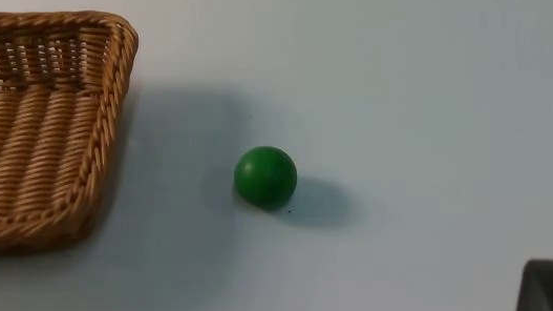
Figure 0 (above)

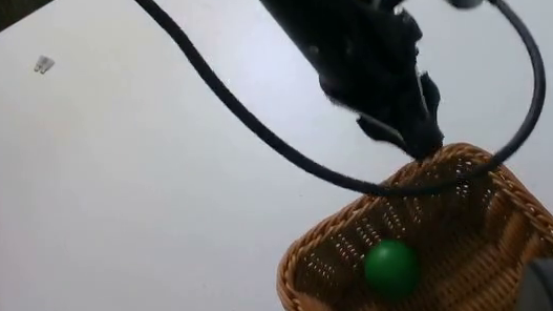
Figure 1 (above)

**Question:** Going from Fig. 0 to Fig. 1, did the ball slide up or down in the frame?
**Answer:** down

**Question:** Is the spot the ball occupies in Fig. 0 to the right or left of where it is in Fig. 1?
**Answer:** left

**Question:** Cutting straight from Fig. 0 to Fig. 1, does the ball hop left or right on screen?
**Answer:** right

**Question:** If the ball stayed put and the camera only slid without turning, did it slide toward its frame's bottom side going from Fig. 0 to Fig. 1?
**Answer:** no

